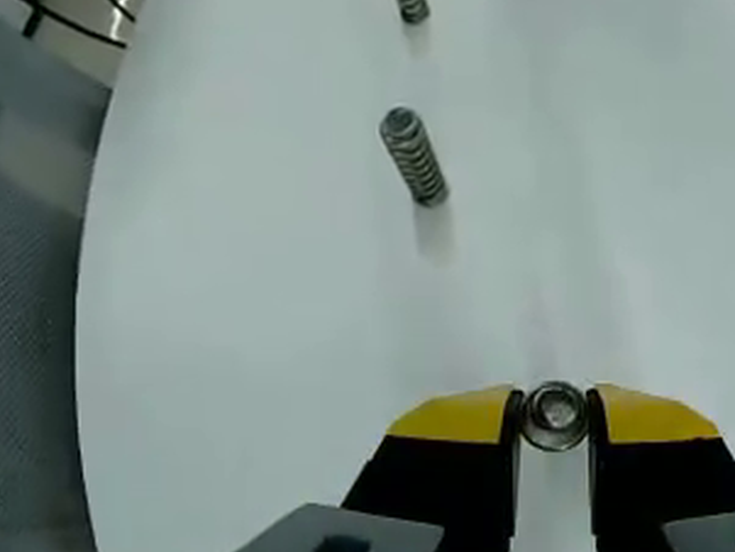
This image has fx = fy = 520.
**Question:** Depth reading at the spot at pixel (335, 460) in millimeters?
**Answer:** approx. 206 mm

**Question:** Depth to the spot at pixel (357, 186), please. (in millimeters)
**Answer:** approx. 237 mm

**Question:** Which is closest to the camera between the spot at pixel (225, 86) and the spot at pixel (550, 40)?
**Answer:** the spot at pixel (550, 40)

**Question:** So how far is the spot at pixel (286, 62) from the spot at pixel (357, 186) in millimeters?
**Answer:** approx. 96 mm

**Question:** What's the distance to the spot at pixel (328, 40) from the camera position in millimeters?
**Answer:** approx. 272 mm

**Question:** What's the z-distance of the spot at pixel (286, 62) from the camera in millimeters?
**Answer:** approx. 275 mm

